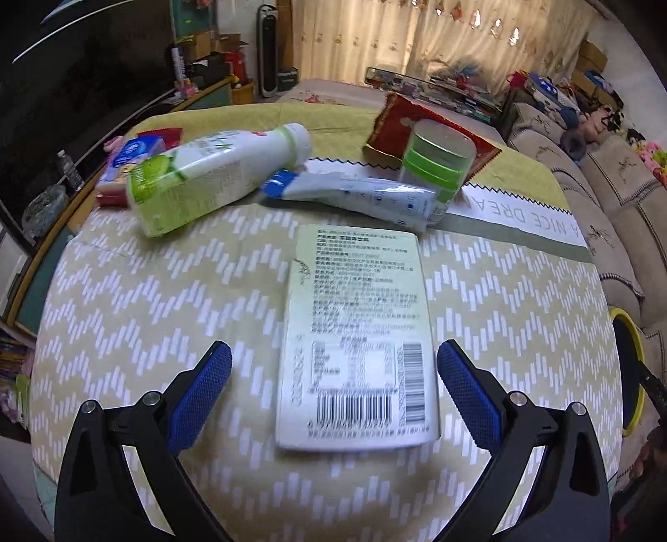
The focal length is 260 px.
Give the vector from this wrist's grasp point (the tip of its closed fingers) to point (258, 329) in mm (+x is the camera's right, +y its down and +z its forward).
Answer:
(-42, -3, 12)

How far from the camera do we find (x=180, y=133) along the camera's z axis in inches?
9.12

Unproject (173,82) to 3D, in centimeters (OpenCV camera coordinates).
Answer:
(-110.3, -133.9, 114.6)

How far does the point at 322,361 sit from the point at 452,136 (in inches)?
6.71

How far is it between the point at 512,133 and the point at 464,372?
2.21m

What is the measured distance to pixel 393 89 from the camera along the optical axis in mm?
1815

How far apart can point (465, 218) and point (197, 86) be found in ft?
6.36

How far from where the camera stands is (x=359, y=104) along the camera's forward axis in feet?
5.11

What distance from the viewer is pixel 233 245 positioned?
169 mm

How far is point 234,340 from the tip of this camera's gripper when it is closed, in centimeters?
5.6

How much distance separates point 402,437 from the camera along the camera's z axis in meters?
0.09

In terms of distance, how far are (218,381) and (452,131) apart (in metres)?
0.21

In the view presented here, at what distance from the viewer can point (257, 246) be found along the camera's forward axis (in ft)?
0.56

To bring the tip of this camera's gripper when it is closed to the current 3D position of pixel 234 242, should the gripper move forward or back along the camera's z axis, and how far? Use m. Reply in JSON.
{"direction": "forward", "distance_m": 0.040}

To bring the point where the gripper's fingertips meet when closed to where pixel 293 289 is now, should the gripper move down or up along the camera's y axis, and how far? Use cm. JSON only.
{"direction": "up", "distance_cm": 2.7}

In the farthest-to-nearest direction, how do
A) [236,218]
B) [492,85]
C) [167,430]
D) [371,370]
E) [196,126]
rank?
[492,85], [196,126], [236,218], [371,370], [167,430]

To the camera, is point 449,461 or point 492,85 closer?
point 449,461

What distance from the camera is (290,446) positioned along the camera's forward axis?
3.50 inches

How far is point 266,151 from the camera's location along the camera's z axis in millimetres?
175

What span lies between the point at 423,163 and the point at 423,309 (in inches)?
3.94

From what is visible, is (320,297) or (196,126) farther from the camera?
(196,126)

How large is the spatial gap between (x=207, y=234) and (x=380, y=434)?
0.554 ft

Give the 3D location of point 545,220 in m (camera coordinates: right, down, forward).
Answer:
(0.252, -0.064, 0.219)

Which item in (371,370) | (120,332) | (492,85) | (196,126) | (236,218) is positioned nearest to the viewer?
(371,370)

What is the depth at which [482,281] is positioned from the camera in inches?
6.80

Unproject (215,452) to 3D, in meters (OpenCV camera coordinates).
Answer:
(-0.062, 0.095, 0.103)
